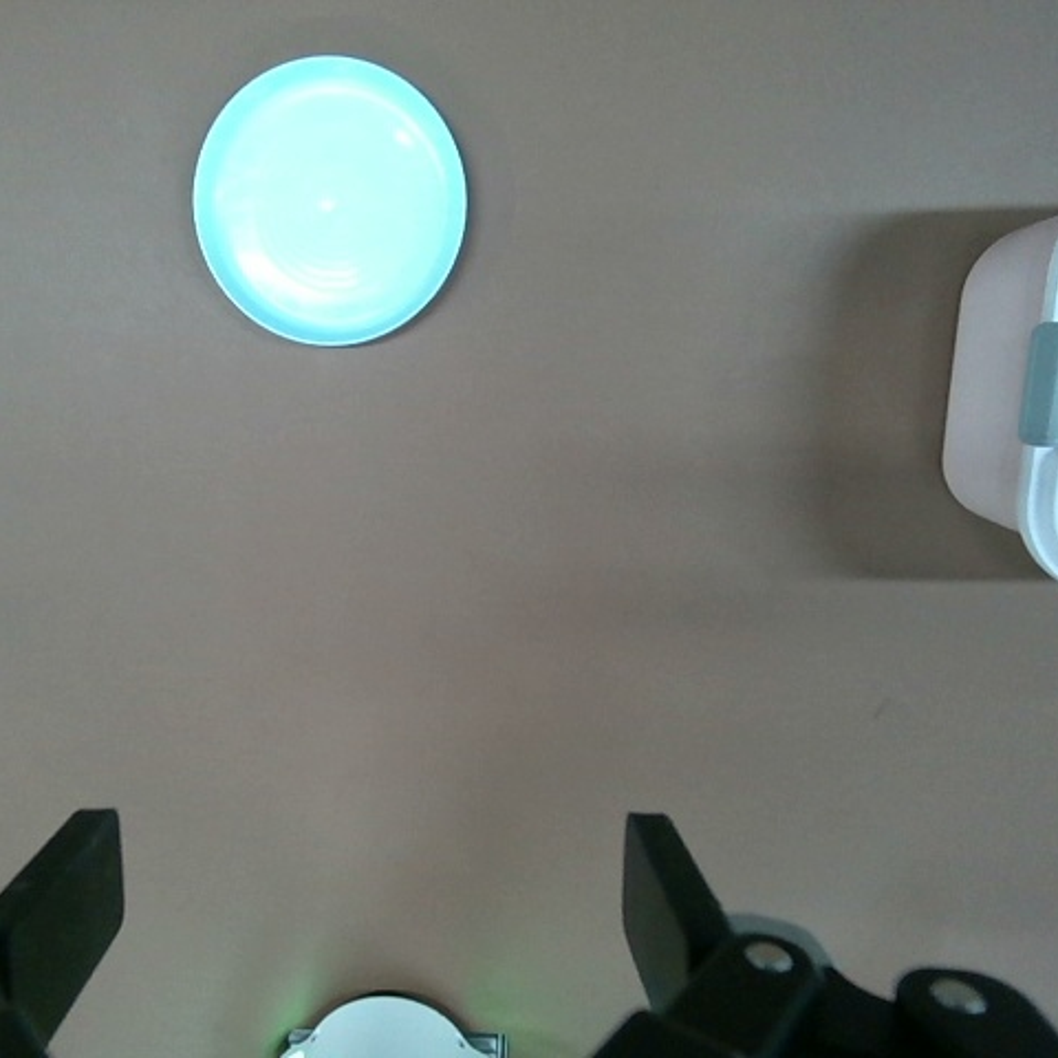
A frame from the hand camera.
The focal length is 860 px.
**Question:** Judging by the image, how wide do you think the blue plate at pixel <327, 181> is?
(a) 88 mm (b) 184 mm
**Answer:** b

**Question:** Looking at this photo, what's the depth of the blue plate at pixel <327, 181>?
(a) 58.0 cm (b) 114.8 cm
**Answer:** a

